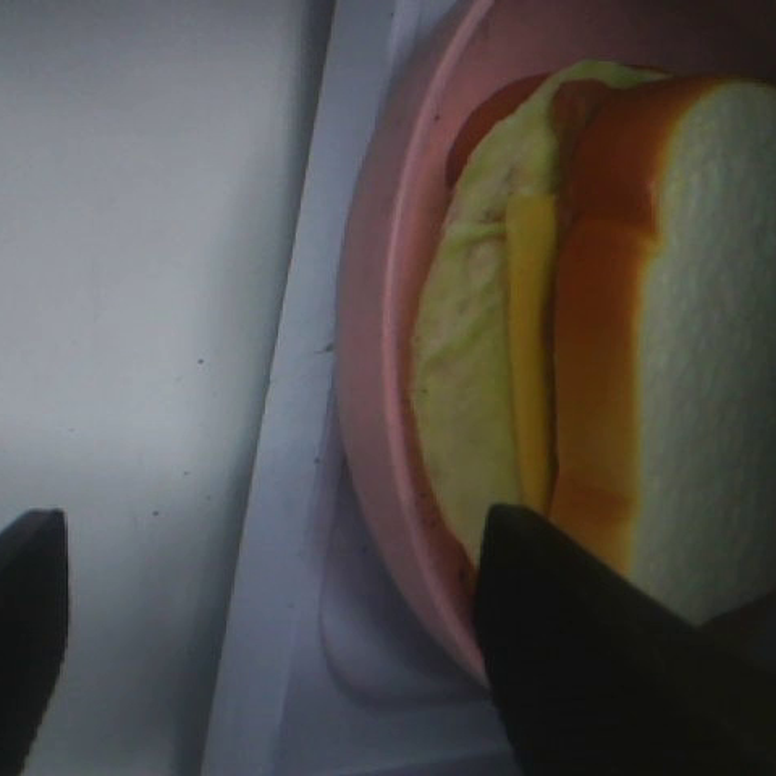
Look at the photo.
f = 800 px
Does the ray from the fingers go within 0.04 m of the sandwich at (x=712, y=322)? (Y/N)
N
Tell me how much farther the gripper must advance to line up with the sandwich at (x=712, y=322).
5.9 cm along the approach axis.
